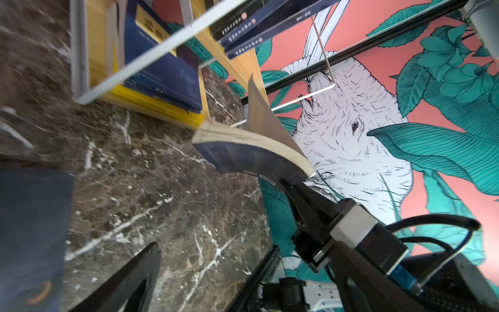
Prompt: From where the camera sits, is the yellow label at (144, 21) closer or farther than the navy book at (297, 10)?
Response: Farther

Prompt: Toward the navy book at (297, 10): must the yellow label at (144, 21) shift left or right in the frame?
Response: Right

